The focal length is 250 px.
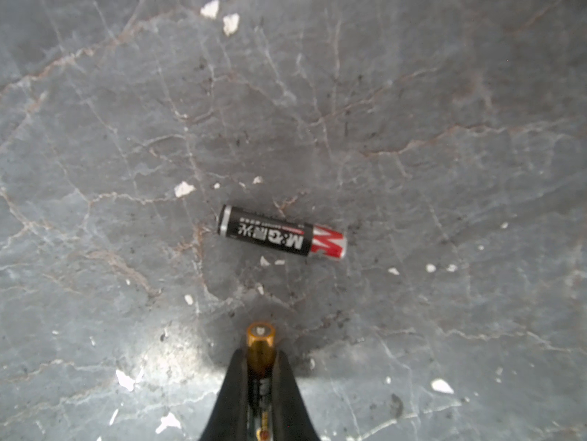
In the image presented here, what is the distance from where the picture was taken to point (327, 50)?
0.08 metres

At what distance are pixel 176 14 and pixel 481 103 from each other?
103 mm

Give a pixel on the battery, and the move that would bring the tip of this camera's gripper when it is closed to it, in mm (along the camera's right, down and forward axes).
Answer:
(259, 339), offset (1, -11, -7)

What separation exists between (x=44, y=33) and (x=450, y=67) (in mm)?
132

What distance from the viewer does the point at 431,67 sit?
0.284 feet

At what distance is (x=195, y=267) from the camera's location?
0.286ft

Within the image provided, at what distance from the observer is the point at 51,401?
0.09 metres

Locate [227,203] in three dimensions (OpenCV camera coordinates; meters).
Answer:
(-0.024, -0.006, 0.085)

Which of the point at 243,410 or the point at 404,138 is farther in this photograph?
the point at 404,138

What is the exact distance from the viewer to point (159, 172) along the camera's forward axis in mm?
81

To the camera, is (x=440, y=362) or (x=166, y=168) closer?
(x=166, y=168)

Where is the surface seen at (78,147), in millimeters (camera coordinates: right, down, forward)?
(-74, -24, 76)

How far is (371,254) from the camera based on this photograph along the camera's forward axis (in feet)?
0.31

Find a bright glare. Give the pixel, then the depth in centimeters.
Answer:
[160, 362], 9.1 centimeters

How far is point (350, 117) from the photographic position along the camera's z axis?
0.281 ft

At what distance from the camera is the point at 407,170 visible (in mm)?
91

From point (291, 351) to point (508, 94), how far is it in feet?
0.37

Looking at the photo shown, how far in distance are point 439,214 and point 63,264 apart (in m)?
0.14
